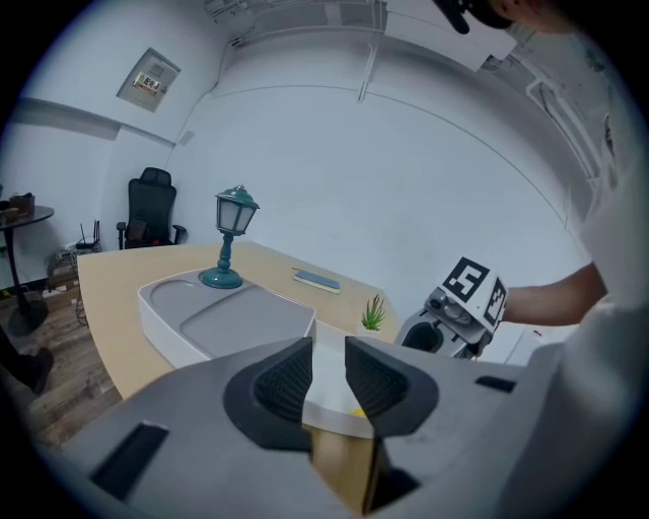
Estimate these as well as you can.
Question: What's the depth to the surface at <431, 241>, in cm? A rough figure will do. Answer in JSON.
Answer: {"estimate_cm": 89}

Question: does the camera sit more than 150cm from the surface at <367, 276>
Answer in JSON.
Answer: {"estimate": false}

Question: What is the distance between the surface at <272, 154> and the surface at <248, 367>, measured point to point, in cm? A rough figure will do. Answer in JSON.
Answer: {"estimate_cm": 128}

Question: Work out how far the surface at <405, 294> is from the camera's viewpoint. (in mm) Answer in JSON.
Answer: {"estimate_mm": 963}

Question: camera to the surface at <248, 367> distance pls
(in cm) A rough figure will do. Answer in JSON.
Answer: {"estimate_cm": 6}

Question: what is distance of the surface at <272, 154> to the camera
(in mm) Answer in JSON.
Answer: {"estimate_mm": 967}

